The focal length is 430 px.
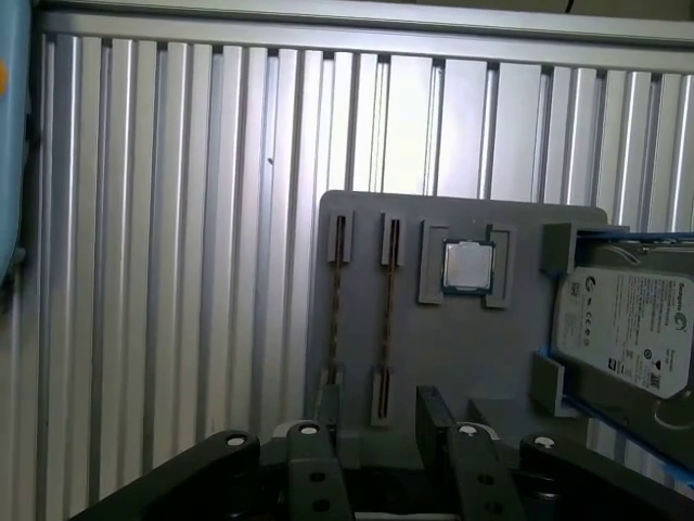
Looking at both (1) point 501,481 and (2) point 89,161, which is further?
(2) point 89,161

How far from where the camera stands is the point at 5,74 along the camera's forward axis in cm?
26.3

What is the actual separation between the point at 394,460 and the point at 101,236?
267mm

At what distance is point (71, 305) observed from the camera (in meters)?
0.312

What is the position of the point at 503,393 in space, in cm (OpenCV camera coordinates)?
(11.2, 9.2, 30.8)

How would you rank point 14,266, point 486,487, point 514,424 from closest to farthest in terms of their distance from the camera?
point 486,487
point 514,424
point 14,266

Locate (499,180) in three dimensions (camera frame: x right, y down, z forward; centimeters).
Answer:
(10.8, -6.1, 30.5)

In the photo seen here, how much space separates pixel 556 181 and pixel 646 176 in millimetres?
67

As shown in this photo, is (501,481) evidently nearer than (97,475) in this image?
Yes

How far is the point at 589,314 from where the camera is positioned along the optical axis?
25.9 centimetres

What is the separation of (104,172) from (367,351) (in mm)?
227

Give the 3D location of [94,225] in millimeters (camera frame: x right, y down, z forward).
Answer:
(-183, -29, 307)

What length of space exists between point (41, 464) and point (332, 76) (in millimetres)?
360

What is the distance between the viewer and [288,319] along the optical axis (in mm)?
312

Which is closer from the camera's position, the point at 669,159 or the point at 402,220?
the point at 402,220

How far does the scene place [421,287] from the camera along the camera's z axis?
11.57 inches

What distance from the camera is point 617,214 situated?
12.11 inches

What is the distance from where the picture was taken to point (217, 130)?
0.304 meters

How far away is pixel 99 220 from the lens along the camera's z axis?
0.307 metres

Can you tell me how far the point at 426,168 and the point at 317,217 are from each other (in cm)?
8.5

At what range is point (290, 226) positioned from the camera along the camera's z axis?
307mm

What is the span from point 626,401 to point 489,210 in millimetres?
142

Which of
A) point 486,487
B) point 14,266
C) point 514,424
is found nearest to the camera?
point 486,487
